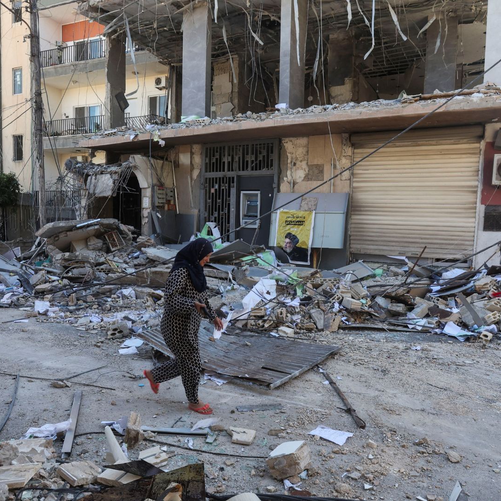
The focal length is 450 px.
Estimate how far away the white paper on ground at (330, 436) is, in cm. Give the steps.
Opposite edges: (308, 433), (353, 434)
True size ~ 32.6 cm
Apparent size = sqrt((353 - 308)**2 + (434 - 433)**2) = 45 px
Distance = focal length * true size / apparent size = 450 * 32.6 / 45 = 326.0 cm
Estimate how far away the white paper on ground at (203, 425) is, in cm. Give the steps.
Opposite edges: (192, 426), (218, 420)
True size ~ 20.5 cm
Apparent size = sqrt((218 - 192)**2 + (426 - 420)**2) = 27 px
Distance = focal length * true size / apparent size = 450 * 20.5 / 27 = 341.7 cm
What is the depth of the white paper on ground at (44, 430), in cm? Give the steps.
Opposite edges: (23, 436), (69, 427)
True size ~ 33.8 cm
Apparent size = sqrt((69 - 23)**2 + (436 - 427)**2) = 47 px
Distance = focal length * true size / apparent size = 450 * 33.8 / 47 = 323.6 cm
